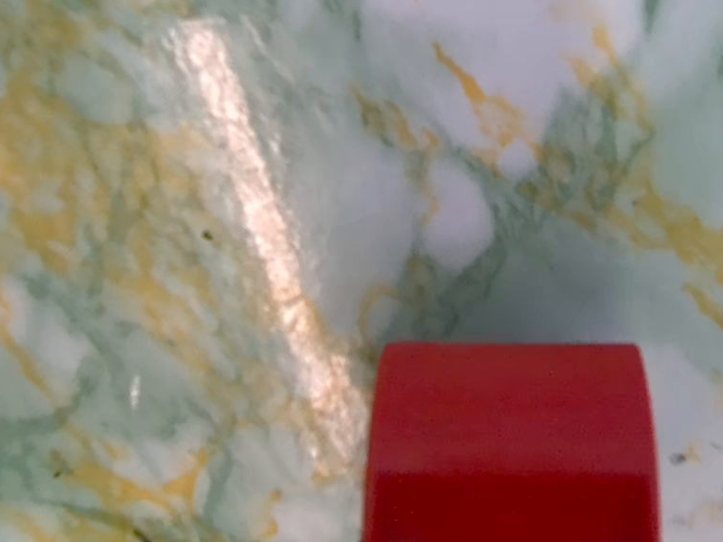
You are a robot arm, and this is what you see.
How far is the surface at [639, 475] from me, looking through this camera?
Roughly 2.7 in.
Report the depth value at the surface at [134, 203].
Roughly 3.8 in.
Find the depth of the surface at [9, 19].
Roughly 3.4 in.
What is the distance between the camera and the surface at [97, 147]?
Roughly 3.6 in.
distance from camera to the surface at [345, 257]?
Roughly 3.7 in.
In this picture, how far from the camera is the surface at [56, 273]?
Roughly 4.0 in.
